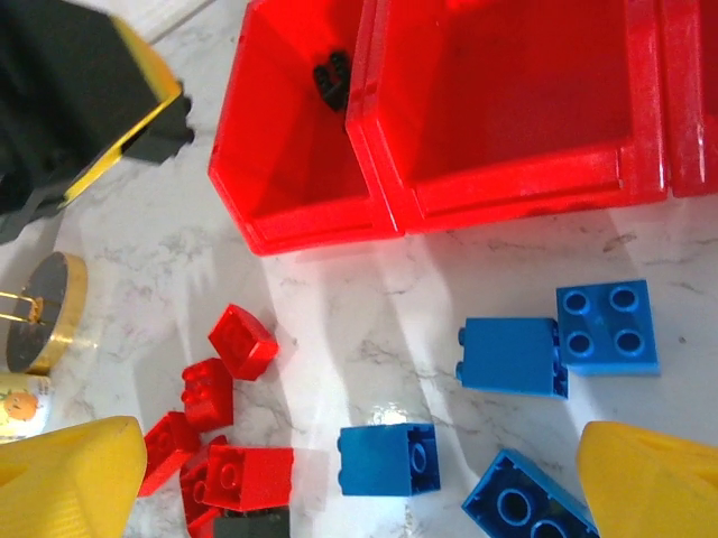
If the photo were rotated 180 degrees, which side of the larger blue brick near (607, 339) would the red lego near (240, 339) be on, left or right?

right

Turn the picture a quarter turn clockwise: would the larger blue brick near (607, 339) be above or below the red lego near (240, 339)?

below

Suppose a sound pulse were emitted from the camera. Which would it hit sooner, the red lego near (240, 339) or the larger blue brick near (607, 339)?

the larger blue brick

